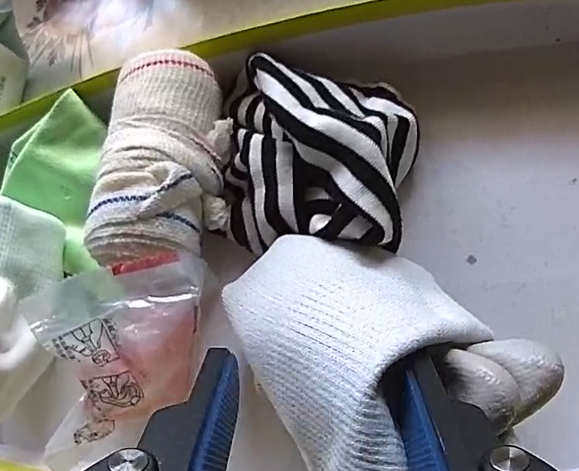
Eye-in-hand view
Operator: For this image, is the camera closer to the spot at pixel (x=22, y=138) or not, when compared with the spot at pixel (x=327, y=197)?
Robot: no
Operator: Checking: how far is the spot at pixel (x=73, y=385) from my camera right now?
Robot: roughly 193 mm
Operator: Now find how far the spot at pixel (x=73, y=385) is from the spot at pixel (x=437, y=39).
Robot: roughly 192 mm
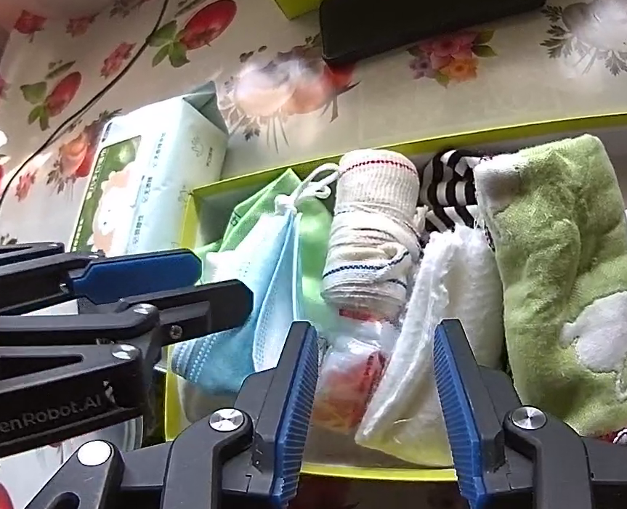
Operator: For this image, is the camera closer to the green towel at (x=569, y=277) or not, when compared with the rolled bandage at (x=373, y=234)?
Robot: yes
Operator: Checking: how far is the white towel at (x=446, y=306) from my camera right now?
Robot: roughly 164 mm
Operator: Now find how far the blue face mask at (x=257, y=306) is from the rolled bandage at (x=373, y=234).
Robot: roughly 58 mm
